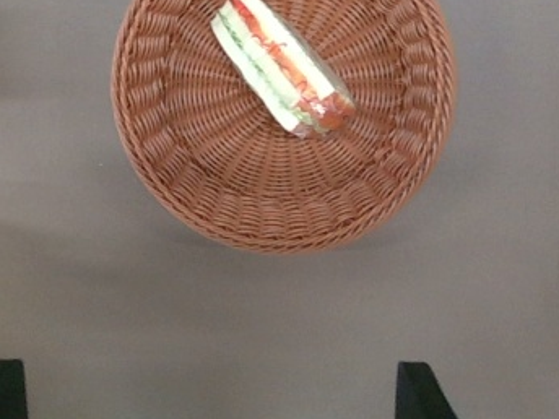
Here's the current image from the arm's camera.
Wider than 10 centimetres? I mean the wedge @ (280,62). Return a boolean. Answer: false
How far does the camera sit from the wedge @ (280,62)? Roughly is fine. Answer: Roughly 48 centimetres from the viewpoint.
